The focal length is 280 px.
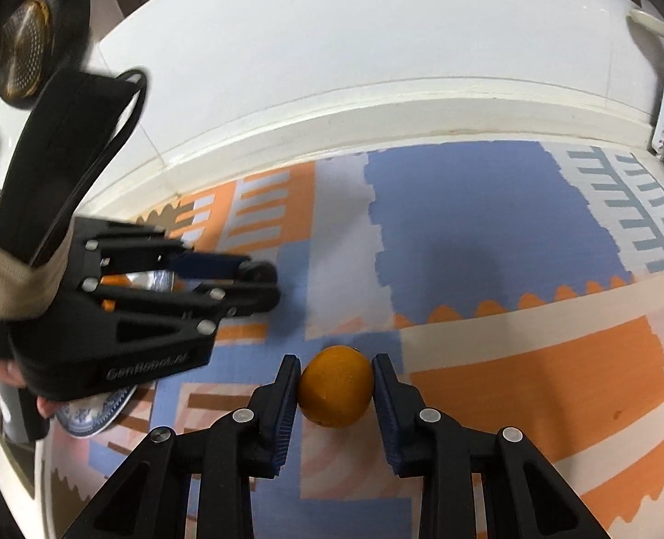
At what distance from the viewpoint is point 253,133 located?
26.7cm

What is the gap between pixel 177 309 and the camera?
103mm

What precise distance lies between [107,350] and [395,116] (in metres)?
0.287

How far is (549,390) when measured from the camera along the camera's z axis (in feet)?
0.329

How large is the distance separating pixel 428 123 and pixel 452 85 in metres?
0.052

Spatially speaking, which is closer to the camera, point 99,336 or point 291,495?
point 99,336

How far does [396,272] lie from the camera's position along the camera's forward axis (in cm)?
16.7

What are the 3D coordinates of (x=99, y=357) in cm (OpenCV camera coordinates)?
(-7.2, 2.5, 6.2)

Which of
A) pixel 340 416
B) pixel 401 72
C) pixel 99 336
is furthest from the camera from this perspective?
pixel 401 72

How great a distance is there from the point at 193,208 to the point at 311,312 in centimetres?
20.3

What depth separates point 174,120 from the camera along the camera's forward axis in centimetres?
25.1

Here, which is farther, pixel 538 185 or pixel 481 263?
pixel 538 185

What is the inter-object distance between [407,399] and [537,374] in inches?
3.19

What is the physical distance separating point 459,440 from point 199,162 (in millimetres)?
339

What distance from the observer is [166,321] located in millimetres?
93

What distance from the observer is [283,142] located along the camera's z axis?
272 mm

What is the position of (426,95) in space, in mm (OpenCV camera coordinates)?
(92, -174, 231)

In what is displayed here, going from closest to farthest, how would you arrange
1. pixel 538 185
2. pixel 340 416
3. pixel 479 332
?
pixel 340 416 → pixel 479 332 → pixel 538 185

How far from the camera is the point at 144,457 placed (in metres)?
0.051

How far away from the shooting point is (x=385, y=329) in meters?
0.146

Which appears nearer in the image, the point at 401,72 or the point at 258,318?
the point at 258,318

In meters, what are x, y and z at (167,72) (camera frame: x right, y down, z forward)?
(-0.171, -0.209, 0.203)

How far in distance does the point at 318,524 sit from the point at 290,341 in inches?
4.00
